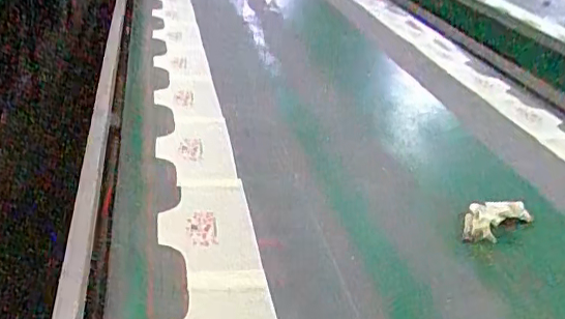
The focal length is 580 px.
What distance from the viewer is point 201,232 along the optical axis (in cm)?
91.5

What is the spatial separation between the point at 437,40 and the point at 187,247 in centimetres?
149.3

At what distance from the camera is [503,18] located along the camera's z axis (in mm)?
1974

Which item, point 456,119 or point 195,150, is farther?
point 456,119

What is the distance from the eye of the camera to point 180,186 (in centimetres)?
103.1

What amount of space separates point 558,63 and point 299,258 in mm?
1308

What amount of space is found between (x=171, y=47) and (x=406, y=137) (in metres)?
0.74

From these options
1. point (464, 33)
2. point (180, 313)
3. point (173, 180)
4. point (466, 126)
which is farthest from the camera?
point (464, 33)

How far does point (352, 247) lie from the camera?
1117mm

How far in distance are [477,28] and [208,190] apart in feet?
4.58

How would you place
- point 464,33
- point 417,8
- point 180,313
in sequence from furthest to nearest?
point 464,33 > point 417,8 > point 180,313

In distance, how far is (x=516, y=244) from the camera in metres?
0.98

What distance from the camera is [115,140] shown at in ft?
4.50

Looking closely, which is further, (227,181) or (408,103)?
(408,103)

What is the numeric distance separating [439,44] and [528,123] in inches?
25.96

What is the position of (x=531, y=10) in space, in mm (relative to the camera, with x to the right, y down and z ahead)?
(1055, -630, 2463)

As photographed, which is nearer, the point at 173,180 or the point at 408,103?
the point at 173,180

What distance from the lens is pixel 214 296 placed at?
0.79 m

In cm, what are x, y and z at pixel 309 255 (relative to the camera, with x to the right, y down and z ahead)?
(5.1, 17.8, 108.1)

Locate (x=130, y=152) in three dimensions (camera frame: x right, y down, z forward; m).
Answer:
(-0.330, -0.015, 1.265)

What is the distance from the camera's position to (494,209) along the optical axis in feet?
3.36

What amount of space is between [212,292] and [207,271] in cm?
4.8

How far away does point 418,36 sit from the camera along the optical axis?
2021 mm
